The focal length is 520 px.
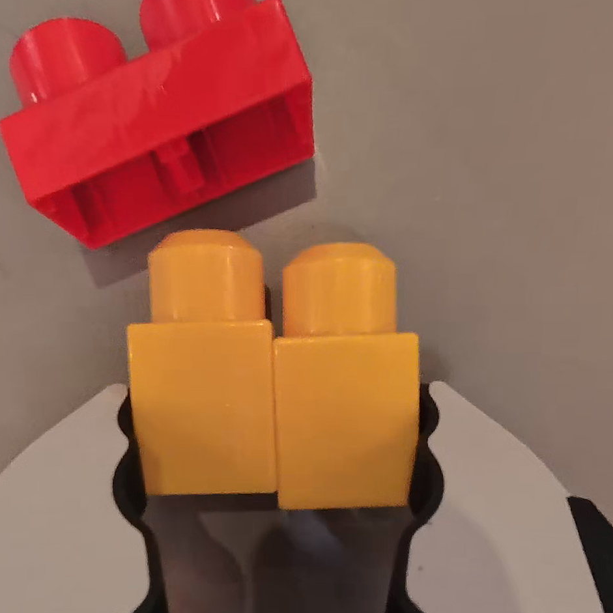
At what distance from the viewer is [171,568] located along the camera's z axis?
0.451 ft

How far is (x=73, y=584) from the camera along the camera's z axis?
0.213 feet

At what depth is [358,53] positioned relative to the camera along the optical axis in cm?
15.2

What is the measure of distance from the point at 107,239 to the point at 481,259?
9.8cm

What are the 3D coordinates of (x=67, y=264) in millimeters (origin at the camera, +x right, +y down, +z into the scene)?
(-65, -10, 146)

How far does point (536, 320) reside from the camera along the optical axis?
146 millimetres

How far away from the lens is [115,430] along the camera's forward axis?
0.100 m

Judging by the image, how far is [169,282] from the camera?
119 millimetres

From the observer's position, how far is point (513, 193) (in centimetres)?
14.9

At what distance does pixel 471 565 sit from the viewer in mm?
71

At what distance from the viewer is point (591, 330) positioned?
5.76 inches

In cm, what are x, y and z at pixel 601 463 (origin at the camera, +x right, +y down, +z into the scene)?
(8.2, 4.4, 14.3)

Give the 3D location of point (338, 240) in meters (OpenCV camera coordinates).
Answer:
(0.008, -0.016, 0.148)
